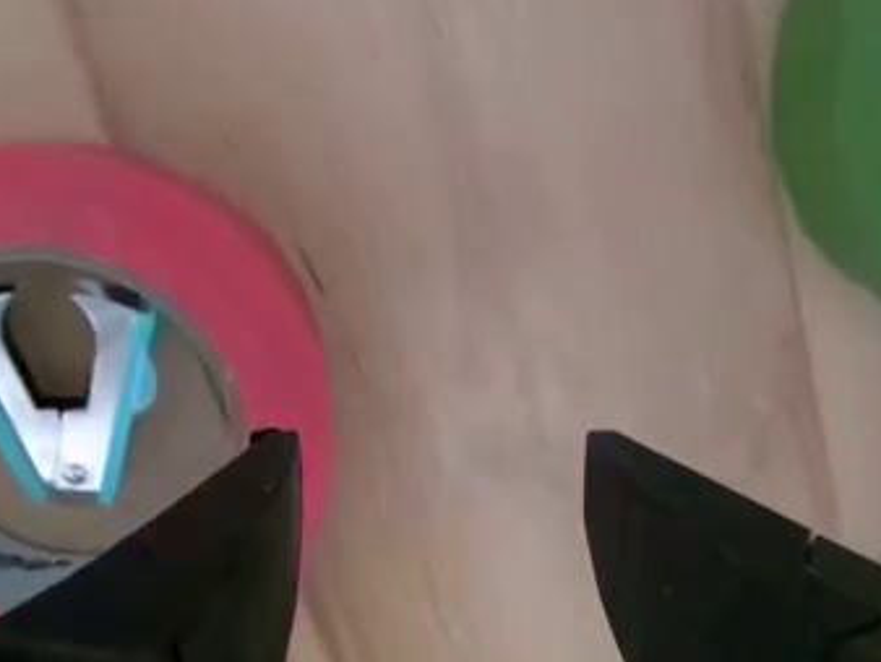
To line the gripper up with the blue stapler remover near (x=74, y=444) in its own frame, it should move 7.4 centimeters to the left and 2.9 centimeters down.
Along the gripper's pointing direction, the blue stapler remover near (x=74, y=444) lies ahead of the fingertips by 6.4 centimeters.
